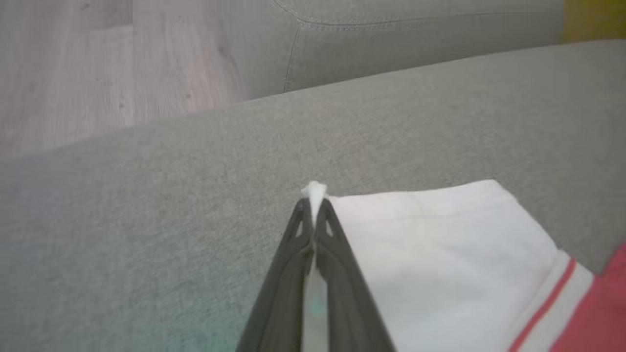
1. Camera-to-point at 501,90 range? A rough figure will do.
20 cm.
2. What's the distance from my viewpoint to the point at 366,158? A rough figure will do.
15 cm.
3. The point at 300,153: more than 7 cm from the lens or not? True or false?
True.
